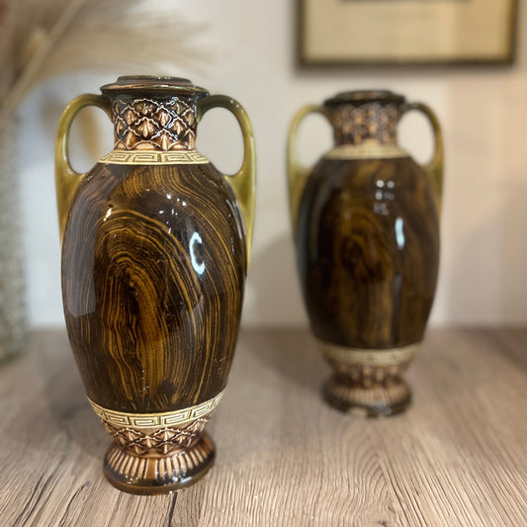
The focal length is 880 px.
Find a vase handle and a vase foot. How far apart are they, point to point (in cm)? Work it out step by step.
Vase handle: pixel (247, 164), depth: about 62.9 cm
Vase foot: pixel (159, 468), depth: about 62.3 cm
Difference in the image plane: about 22.4 cm
Depth difference = 62.9 - 62.3 = 0.6 cm
Straight-line distance = sqrt(difference in the image plane^2 + depth difference^2) = sqrt(22.4^2 + 0.6^2) = 22.4 cm
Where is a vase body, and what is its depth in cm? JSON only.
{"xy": [154, 286], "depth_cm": 57.1}
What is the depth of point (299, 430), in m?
0.697
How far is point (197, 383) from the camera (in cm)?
60.3
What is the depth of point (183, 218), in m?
0.576
